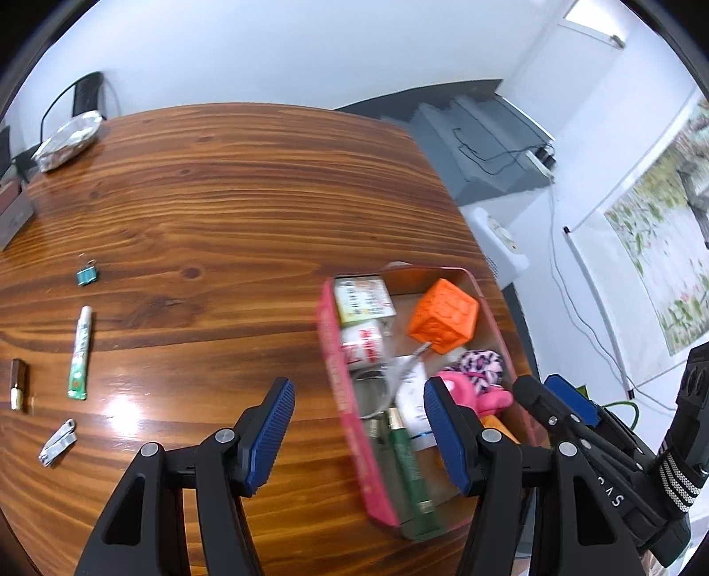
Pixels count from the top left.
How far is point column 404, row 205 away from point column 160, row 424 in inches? 17.5 inches
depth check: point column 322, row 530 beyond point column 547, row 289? No
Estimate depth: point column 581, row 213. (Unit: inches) 33.5 inches
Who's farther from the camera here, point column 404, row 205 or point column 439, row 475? Point column 404, row 205
